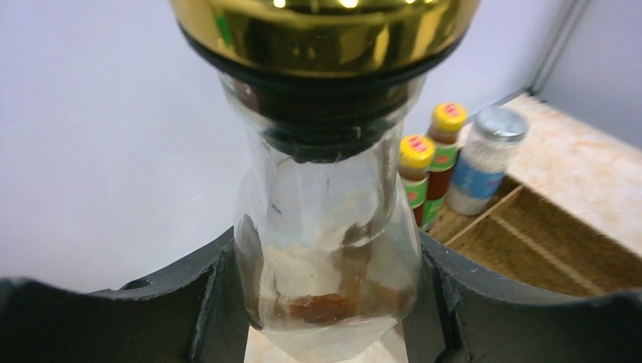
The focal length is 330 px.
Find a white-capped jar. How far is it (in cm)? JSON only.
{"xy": [500, 126], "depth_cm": 37.1}
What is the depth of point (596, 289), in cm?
39.4
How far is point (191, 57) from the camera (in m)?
0.275
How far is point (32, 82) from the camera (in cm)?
22.2
